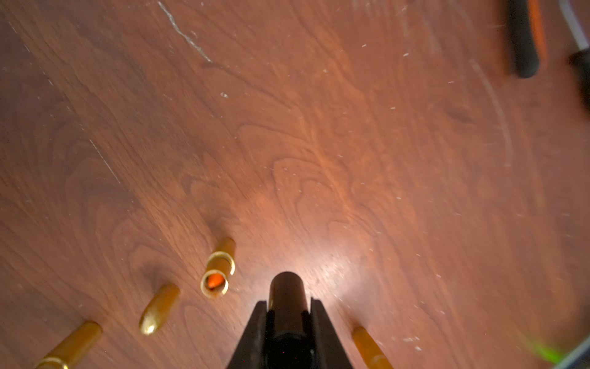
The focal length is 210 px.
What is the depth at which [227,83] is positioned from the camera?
17.1 cm

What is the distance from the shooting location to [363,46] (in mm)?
188

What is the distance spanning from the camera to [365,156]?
7.86 inches

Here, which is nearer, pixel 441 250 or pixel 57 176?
pixel 57 176

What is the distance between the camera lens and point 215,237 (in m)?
0.182

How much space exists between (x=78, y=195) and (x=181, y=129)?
9.1cm

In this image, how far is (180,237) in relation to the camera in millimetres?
177

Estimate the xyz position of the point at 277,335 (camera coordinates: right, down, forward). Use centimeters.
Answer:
(-0.4, 4.7, 7.1)

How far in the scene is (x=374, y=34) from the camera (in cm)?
18.9

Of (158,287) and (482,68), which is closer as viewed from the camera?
(158,287)

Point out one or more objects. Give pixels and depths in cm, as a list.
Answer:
- open tube (217,271): 12.9 cm
- dark cap (286,286): 9.7 cm

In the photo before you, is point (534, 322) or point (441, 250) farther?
point (534, 322)

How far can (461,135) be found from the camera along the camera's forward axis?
0.217m

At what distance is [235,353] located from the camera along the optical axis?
0.065 meters

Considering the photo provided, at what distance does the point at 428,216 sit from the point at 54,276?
342 mm

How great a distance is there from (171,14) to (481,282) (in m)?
0.401

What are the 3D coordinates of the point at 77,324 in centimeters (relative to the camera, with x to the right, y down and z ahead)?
(-17.6, 10.4, 17.0)

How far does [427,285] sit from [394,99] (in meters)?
0.191
